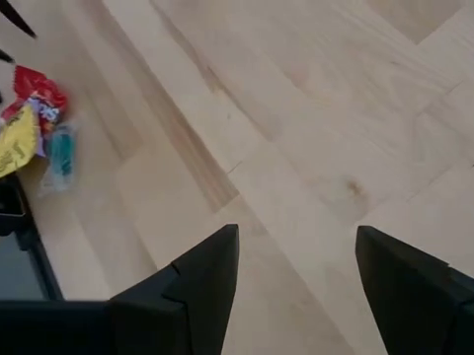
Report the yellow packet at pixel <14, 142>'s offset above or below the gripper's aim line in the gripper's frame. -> Down 21 millimeters.
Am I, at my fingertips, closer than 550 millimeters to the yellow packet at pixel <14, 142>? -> Yes.
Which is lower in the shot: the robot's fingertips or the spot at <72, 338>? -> The spot at <72, 338>.
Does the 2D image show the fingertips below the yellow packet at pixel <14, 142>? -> Yes.
